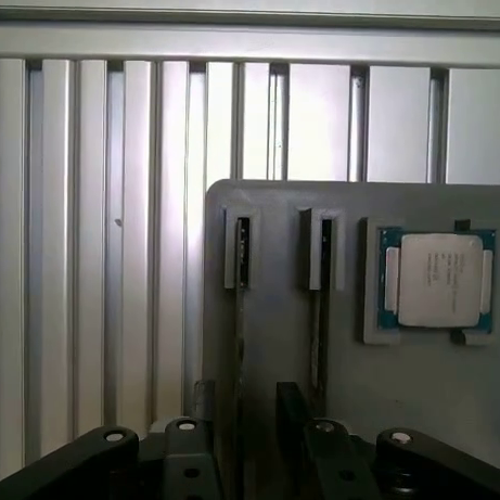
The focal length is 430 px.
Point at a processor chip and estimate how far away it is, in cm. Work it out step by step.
Pixel: (441, 265)
Edges: (439, 326), (442, 233)
Size in the image = sqrt((442 - 439)^2 + (326 - 233)^2) = 93 px
Physical size: about 4.2 cm
Distance = focal length * physical size / size in the image = 430 * 4.2 / 93 = 19.4 cm
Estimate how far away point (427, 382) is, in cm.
20.5
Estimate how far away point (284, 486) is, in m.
0.206
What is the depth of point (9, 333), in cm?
21.2
